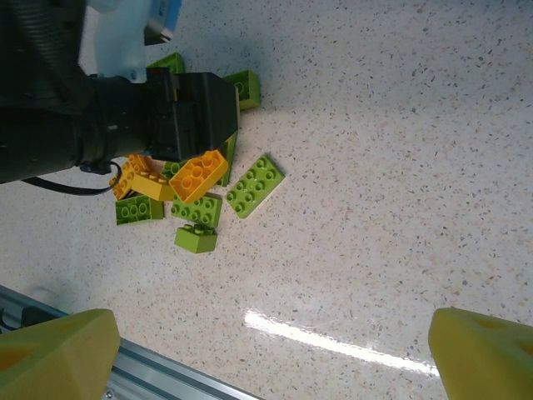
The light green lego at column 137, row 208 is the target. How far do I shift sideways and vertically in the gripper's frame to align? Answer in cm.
Left 16 cm, down 11 cm

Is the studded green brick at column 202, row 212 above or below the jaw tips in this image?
Above

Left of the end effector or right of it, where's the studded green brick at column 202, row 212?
Left

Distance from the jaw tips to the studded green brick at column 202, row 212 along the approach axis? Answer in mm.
Roughly 252 mm

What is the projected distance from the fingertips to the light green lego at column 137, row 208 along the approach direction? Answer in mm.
Roughly 286 mm

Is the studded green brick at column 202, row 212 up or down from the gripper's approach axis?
Down

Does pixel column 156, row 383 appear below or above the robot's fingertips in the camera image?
Below

